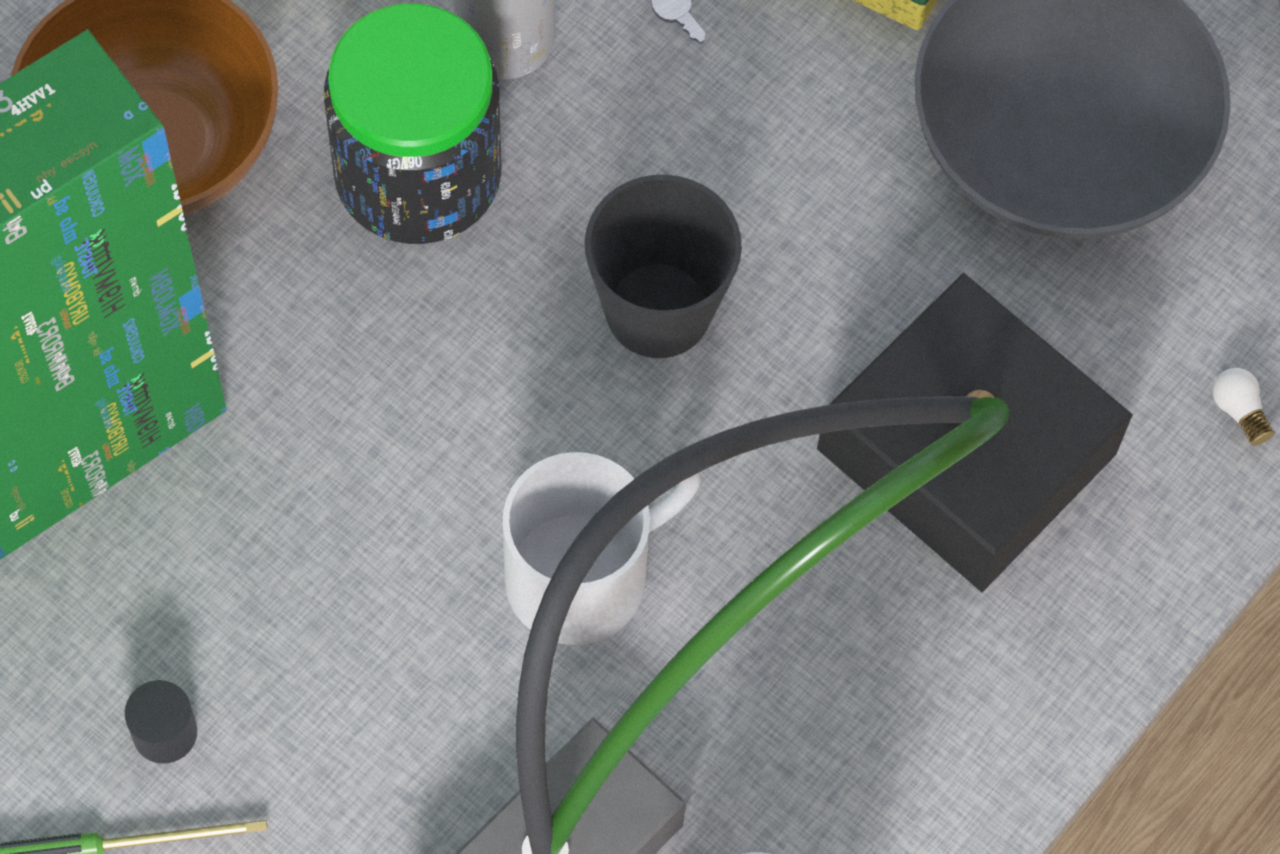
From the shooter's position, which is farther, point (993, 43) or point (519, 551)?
point (993, 43)

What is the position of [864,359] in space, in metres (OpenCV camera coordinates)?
(0.115, -0.035, 1.709)

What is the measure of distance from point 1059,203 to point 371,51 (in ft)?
1.213

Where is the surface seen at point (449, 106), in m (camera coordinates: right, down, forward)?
(-0.093, -0.157, 1.637)

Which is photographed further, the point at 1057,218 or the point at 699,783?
the point at 1057,218

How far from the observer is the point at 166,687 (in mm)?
1597

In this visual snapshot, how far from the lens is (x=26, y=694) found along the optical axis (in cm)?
162.8

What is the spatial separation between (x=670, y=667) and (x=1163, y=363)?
407mm

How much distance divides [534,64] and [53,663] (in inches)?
15.88

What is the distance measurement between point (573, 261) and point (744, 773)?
0.288m

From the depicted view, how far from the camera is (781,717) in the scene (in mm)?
1633

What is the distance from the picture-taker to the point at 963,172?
1.732m

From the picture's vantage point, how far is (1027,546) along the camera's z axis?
1672mm

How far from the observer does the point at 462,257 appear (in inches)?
67.95

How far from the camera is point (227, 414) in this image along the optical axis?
1.688 metres

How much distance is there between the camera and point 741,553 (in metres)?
1.666

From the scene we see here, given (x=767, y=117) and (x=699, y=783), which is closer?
(x=699, y=783)
